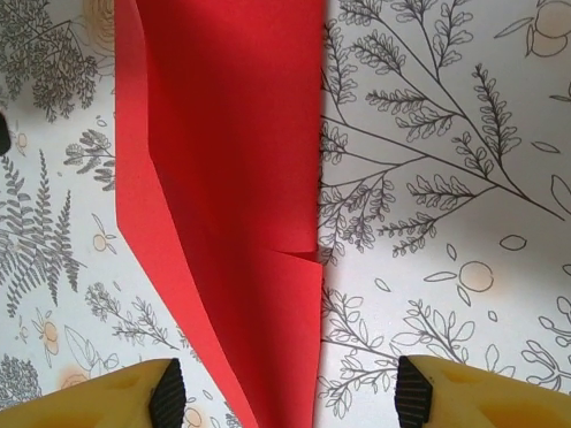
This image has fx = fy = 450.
estimated depth of the spot at pixel (x=172, y=43):
16.3 cm
viewer distance to the spot at pixel (x=134, y=211):
18.9 cm
the spot at pixel (x=312, y=203) observed depth:
14.8 cm
sensor-to-spot at pixel (x=465, y=56) distance:
12.2 cm
the spot at pixel (x=442, y=229) depth from viewpoint:
13.0 cm
point-to-point distance the spot at pixel (x=134, y=211)–the spot at pixel (x=172, y=43):
7.0 cm
camera range gap the spot at pixel (x=48, y=5) over the spot at pixel (x=497, y=90):
8.6 cm
